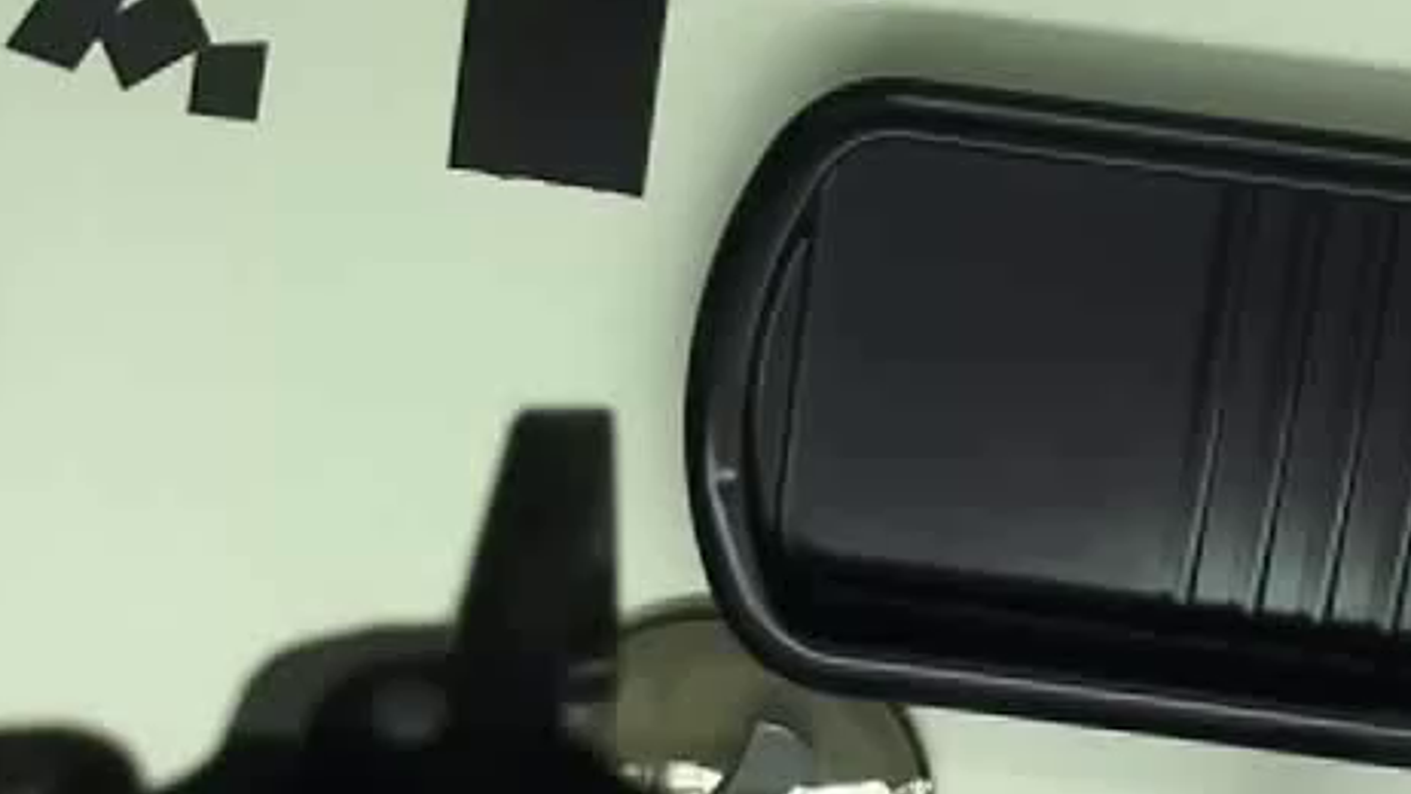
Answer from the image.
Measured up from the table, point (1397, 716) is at 30 mm.
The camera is 547 mm above the table.
